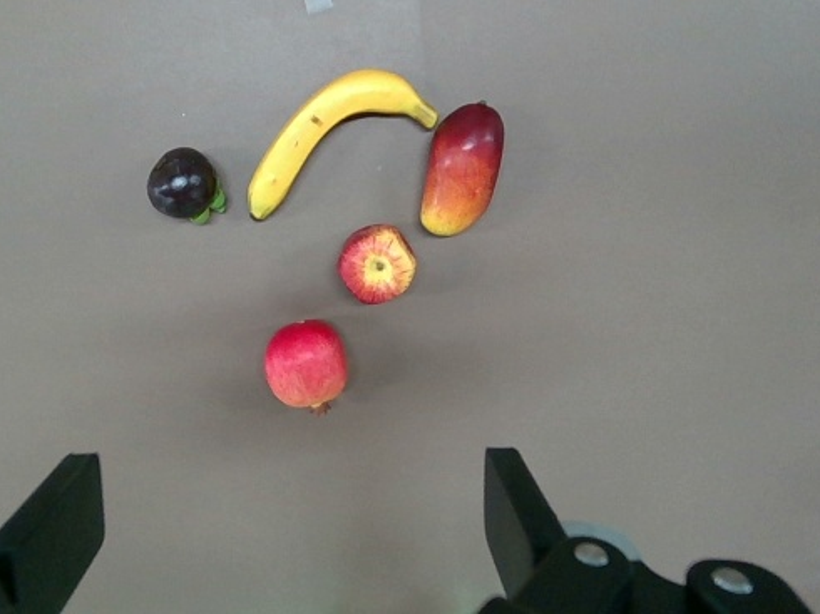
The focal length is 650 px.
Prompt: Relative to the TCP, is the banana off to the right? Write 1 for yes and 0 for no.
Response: 1

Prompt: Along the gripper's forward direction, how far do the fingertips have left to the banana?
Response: About 416 millimeters.

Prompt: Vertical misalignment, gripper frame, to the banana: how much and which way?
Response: 138 millimeters up.

